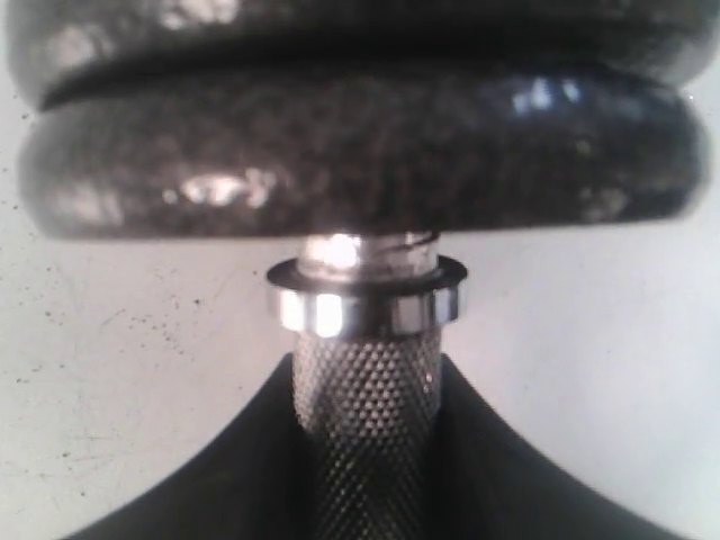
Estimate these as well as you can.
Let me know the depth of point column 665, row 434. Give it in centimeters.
It's about 19.5 centimeters away.
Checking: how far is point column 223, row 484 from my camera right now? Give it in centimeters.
Somewhere near 6.8 centimeters.
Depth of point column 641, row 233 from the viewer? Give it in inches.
The camera is 6.7 inches from point column 641, row 233.
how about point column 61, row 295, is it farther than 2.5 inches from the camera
Yep
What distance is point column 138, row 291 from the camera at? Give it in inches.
Approximately 4.5 inches.
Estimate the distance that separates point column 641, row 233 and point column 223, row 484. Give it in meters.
Best guess: 0.148 meters.
